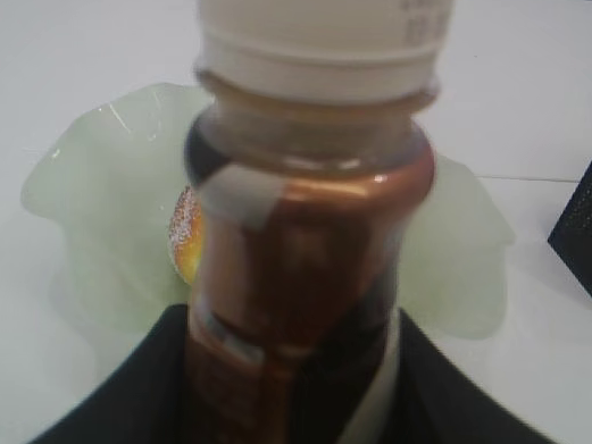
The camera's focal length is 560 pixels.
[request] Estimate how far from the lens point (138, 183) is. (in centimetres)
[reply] 29.5 cm
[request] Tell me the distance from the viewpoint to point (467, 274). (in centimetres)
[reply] 25.1 cm
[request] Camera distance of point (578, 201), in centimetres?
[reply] 34.0 cm
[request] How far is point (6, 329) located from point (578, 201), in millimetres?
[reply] 313 mm
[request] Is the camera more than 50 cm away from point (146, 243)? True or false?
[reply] false
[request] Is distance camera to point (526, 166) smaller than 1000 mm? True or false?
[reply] true
